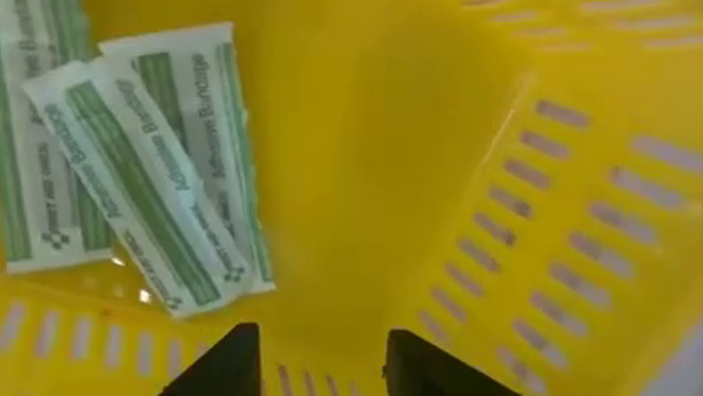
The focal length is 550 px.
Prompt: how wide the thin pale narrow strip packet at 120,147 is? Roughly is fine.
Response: 2 cm.

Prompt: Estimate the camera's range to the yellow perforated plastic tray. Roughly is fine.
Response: 12 cm.

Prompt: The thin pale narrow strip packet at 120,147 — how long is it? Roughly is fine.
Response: 6 cm.

